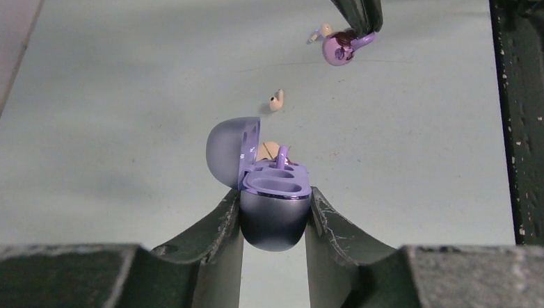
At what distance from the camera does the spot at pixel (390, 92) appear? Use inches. It's about 14.4 inches away.
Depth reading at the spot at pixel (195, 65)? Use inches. 17.1 inches or so.
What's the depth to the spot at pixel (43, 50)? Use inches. About 19.8 inches.
